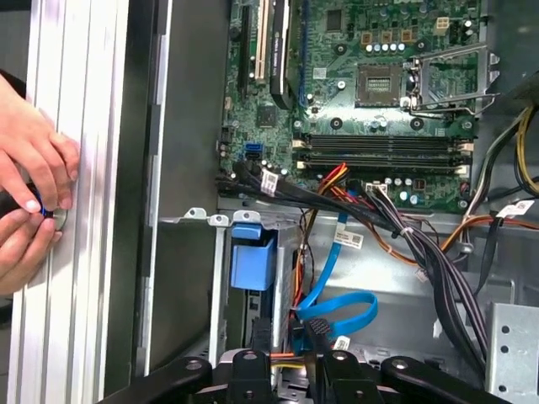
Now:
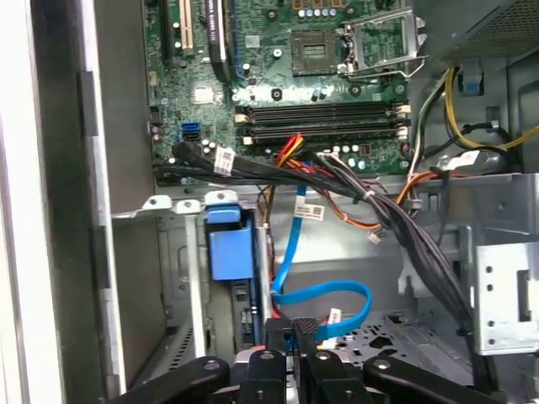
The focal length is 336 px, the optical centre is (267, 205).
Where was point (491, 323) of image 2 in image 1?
[502, 388]
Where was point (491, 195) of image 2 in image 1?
[535, 251]
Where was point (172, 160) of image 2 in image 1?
[233, 175]
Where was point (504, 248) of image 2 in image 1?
[528, 311]
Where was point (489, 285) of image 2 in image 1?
[504, 346]
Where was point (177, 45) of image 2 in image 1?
[251, 75]
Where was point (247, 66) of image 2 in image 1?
[310, 96]
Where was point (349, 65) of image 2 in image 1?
[413, 99]
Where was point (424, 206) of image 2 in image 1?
[477, 251]
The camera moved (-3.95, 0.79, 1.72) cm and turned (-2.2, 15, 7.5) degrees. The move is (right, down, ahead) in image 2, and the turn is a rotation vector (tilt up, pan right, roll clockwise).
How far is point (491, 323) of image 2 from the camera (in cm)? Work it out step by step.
Same point in image 1: (502, 388)
Lens distortion: small
Corrected for the turn = (502, 388) rotated by (2.2, -15, -7.5) degrees = (403, 327)
Parallax in x = 403 - 491 = -88 px
Pixels from centre = 403 - 267 = 136 px
Depth = (focal length * move right - pixels from centre * move ahead) / parallax = (336 * (-3.95) - 136 * 1.72) / (-88) = (-1327.2 - 233.92) / (-88) = -1561.12 / (-88) = 17.7 cm
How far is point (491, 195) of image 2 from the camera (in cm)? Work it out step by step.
Same point in image 1: (535, 251)
Lens distortion: small
Corrected for the turn = (535, 251) rotated by (2.2, -15, -7.5) degrees = (416, 207)
Parallax in x = 416 - 491 = -75 px
Pixels from centre = 416 - 267 = 149 px
Depth = (focal length * move right - pixels from centre * move ahead) / parallax = (336 * (-3.95) - 149 * 1.72) / (-75) = (-1327.2 - 256.28) / (-75) = -1583.48 / (-75) = 21.1 cm
